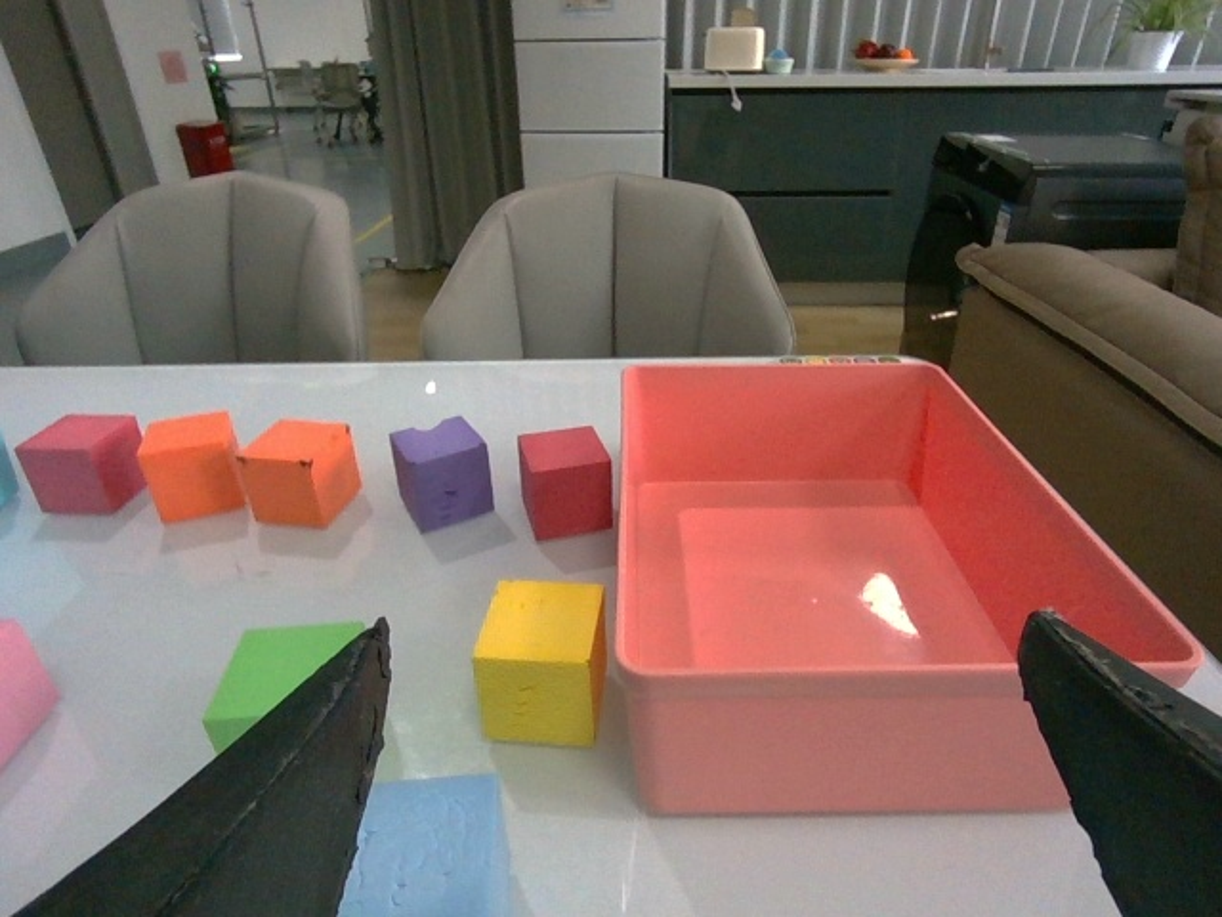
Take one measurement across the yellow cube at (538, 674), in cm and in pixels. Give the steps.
Physical size: about 8.4 cm
Opposite edges: (536, 742), (543, 583)
Size in pixels = sqrt((543 - 536)^2 + (742 - 583)^2) = 159 px
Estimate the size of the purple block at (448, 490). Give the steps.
Physical size: about 7.3 cm
Opposite edges: (433, 430), (457, 523)
Size in pixels = sqrt((457 - 433)^2 + (523 - 430)^2) = 96 px
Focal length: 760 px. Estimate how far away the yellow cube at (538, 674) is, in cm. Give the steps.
Distance from the camera = focal length * physical size / size in pixels = 760 * 8.4 / 159 = 40.2 cm
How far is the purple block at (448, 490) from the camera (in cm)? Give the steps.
Distance from the camera = focal length * physical size / size in pixels = 760 * 7.3 / 96 = 57.8 cm
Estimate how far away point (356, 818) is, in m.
0.089
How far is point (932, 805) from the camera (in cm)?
36.3
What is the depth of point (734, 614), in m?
0.496
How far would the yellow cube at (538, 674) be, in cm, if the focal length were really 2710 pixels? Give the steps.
Distance from the camera = focal length * physical size / size in pixels = 2710 * 8.4 / 159 = 143.2 cm
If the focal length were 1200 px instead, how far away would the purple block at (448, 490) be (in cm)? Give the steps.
Distance from the camera = focal length * physical size / size in pixels = 1200 * 7.3 / 96 = 91.2 cm
